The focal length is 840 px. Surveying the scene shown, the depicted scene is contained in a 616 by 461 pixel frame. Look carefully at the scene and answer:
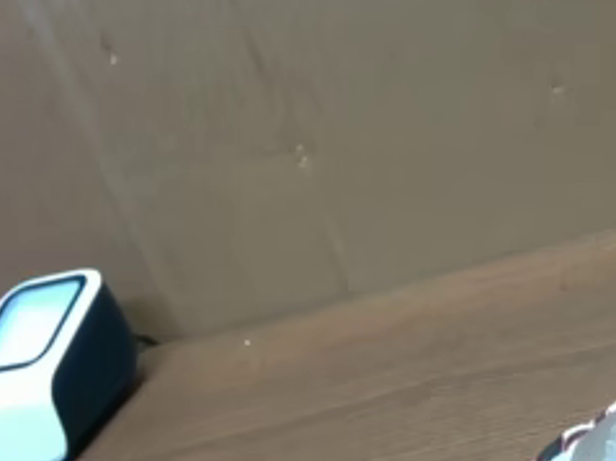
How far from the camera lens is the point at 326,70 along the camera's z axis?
59.8 centimetres

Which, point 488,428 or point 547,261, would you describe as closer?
point 488,428

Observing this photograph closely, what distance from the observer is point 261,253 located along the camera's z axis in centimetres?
66.9

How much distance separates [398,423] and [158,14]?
0.327m

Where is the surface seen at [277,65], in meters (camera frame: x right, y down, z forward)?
(-0.018, -0.115, 0.606)

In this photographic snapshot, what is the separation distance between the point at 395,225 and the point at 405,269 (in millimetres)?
37

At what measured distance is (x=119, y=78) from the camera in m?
0.637

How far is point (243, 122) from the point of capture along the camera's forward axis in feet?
2.062

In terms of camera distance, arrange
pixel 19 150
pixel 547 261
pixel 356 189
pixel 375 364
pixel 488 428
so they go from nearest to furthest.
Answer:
pixel 488 428
pixel 375 364
pixel 547 261
pixel 356 189
pixel 19 150

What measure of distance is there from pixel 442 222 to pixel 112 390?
0.856 ft

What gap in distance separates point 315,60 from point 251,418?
24.5 centimetres

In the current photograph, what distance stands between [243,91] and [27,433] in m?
0.264

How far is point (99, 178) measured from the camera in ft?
2.208

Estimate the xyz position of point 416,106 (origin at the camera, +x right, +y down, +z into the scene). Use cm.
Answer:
(7.7, -8.7, 59.2)

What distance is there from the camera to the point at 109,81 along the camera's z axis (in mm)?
640

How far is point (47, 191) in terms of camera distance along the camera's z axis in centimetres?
68.8

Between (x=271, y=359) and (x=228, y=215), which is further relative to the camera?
(x=228, y=215)

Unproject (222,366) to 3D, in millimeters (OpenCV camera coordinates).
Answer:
(-58, 99, 632)

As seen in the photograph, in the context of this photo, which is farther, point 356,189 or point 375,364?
point 356,189

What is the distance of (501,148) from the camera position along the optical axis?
589 millimetres

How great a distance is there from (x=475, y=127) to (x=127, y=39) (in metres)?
0.247

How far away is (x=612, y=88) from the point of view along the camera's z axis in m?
0.554

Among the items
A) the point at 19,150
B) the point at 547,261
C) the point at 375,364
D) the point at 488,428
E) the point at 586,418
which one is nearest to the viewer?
the point at 586,418
